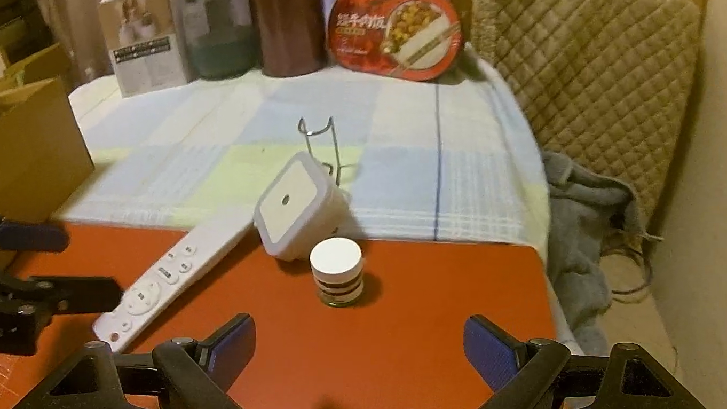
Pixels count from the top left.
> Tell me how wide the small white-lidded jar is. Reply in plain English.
It's about 30 mm across.
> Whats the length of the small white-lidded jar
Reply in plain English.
43 mm.
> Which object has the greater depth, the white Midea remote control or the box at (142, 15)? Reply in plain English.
Farther: the box
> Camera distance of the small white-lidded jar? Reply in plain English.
236 mm.
